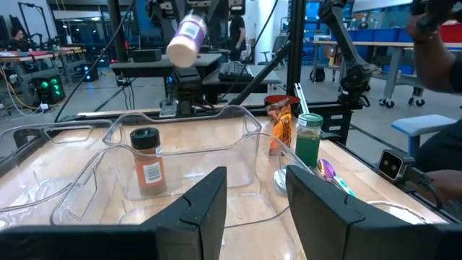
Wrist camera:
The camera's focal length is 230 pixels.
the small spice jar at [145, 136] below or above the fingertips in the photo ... above
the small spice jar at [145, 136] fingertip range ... 29.2cm
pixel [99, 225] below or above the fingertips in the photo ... below
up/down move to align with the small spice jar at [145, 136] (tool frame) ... 7.5cm down
